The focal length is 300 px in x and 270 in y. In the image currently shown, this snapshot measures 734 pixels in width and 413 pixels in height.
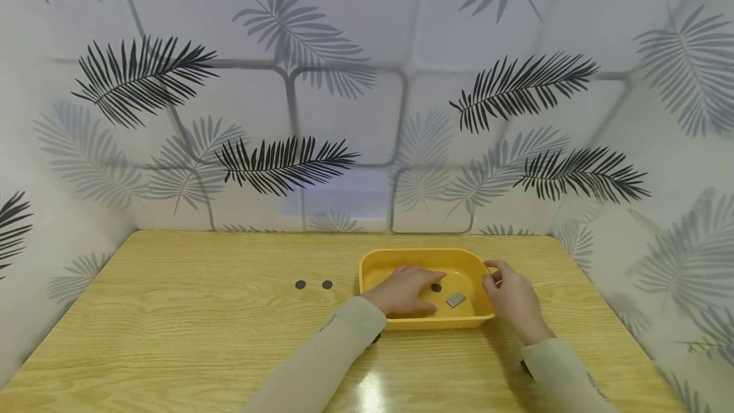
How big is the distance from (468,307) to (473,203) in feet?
0.819

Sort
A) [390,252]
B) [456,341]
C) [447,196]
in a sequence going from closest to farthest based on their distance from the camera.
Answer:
1. [456,341]
2. [390,252]
3. [447,196]

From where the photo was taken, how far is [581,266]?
0.650 metres

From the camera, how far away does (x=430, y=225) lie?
69.2cm

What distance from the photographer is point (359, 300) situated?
43.7cm

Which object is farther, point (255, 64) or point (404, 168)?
point (404, 168)

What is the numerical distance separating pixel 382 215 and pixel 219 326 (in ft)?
1.270

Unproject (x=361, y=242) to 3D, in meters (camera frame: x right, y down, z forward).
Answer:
(-0.009, 0.091, 0.687)

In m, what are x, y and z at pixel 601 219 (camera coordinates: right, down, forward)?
(0.484, 0.027, 0.609)

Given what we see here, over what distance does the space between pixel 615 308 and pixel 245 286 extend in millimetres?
715

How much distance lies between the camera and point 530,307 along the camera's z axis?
0.449 metres

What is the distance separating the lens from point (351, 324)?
0.408 m

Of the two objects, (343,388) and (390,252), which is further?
(390,252)

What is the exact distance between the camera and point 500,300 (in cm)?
47.4

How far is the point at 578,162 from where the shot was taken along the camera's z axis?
606 mm

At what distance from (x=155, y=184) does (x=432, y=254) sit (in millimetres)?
577

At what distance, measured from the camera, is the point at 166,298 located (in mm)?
543

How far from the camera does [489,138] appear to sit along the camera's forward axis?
56.2cm

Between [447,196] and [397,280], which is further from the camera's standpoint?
[447,196]

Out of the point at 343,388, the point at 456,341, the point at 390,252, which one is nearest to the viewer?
the point at 343,388

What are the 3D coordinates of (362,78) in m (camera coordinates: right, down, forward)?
(-0.006, -0.231, 0.481)

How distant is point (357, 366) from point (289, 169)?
0.408 metres

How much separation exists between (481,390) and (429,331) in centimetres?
11.5
